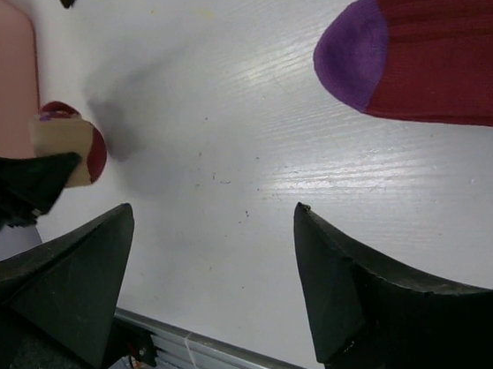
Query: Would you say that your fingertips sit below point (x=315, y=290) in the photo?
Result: no
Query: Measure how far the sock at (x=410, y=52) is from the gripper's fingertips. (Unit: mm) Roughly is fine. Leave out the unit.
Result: 153
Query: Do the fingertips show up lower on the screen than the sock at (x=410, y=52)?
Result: yes
